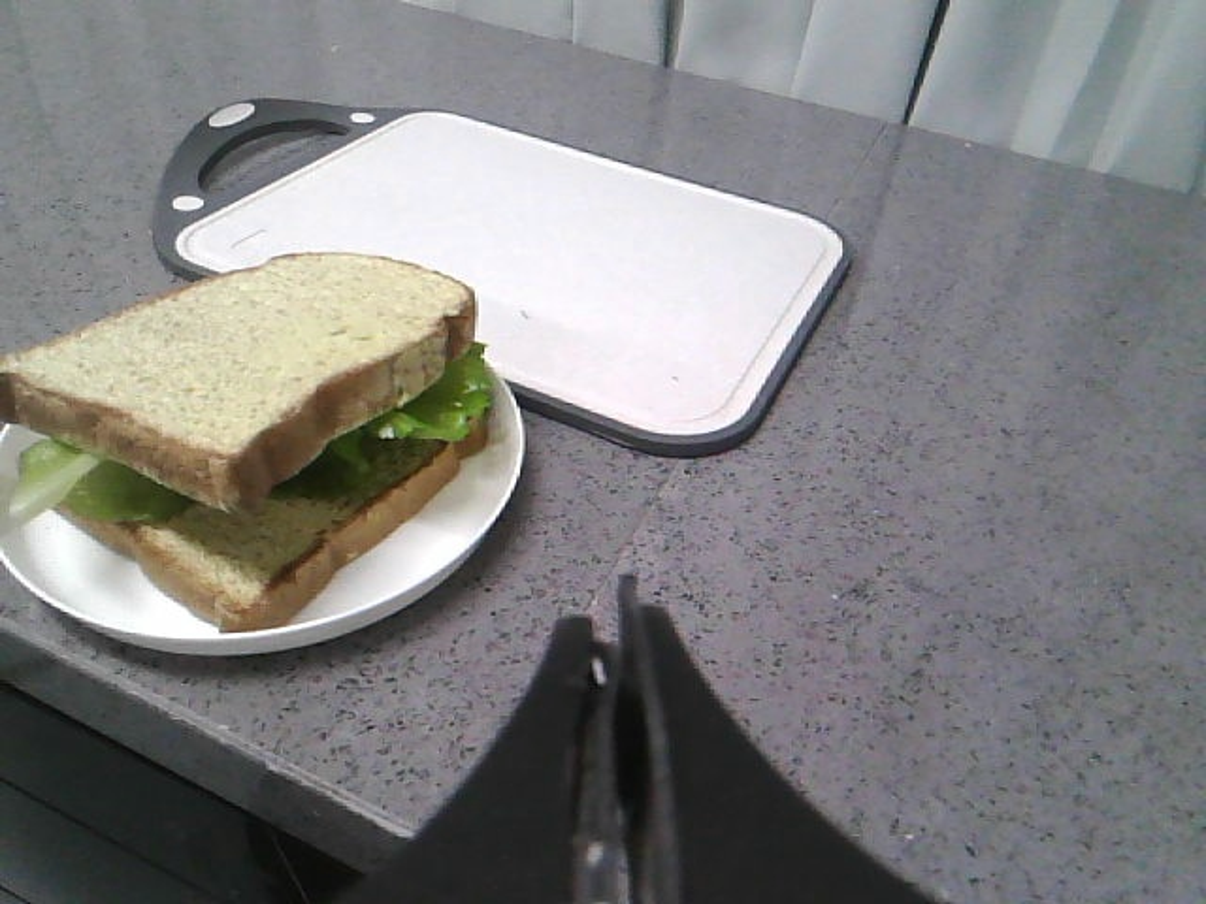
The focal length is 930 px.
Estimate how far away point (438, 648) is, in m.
0.30
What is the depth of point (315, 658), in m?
0.29
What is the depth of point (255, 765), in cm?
27.1
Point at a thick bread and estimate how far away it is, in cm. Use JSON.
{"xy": [215, 387], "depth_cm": 28.1}
